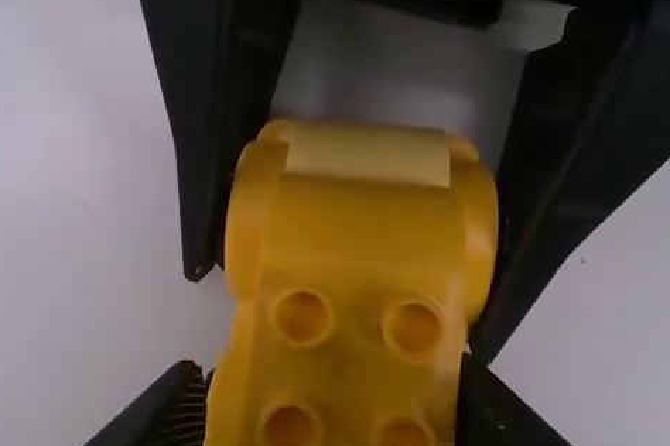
> how far is the yellow block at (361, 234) away from the gripper tips
(a) 2.9 centimetres
(b) 1.8 centimetres
(a)
